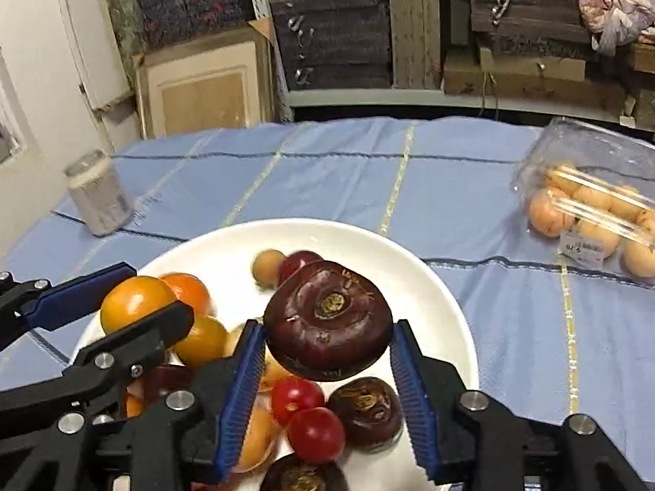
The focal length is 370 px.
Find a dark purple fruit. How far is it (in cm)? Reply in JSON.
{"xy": [328, 319], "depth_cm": 11.6}
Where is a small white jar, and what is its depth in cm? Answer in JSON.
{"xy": [96, 199], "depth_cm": 36.6}
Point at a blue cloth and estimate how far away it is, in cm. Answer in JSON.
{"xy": [603, 335], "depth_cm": 19.6}
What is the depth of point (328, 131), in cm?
48.7
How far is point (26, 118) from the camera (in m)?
0.977
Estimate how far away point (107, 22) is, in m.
1.153
